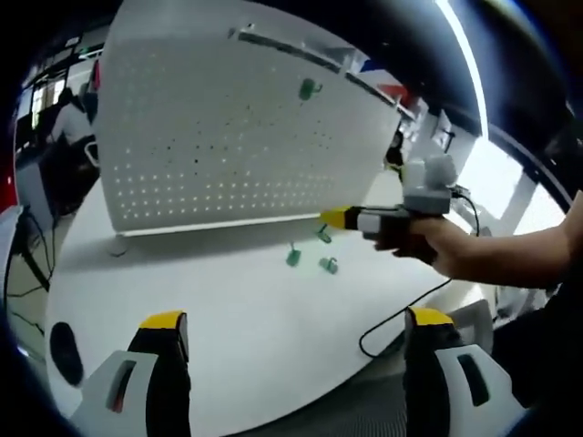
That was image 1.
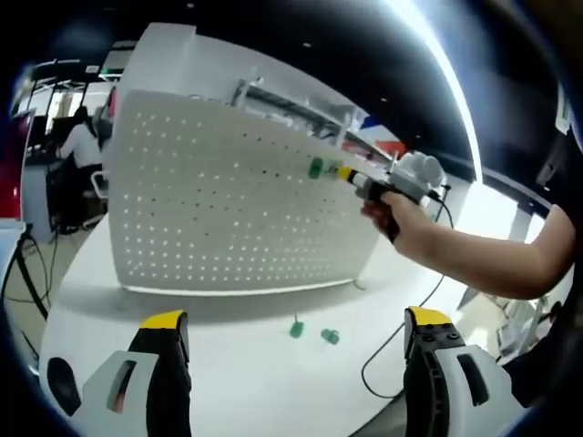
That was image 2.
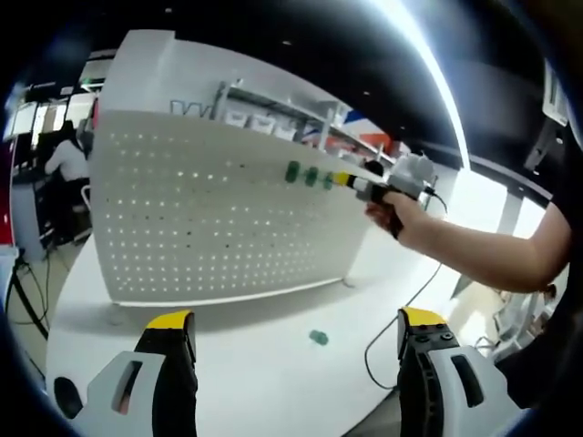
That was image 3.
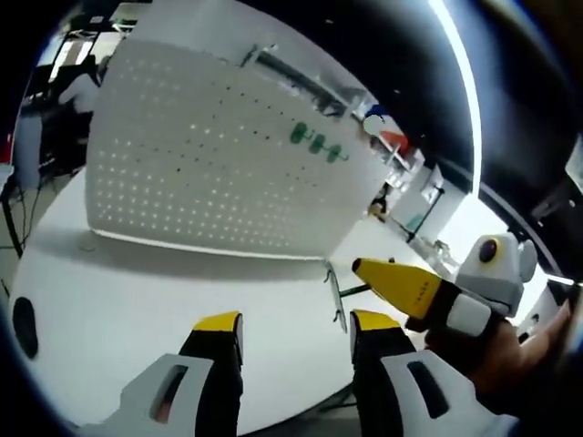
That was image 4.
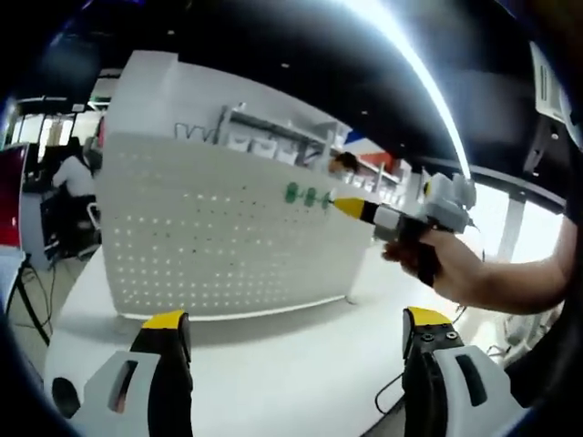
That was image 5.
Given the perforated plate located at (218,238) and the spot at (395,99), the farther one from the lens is the spot at (395,99).
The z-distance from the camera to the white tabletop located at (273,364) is 0.31 metres.
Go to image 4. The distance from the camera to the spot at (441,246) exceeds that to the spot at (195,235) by 2.69 metres.
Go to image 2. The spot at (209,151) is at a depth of 0.27 metres.
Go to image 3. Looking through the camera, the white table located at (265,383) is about 0.25 metres away.
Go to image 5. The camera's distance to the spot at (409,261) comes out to 0.23 metres.
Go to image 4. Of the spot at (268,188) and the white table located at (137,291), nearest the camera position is the white table located at (137,291).
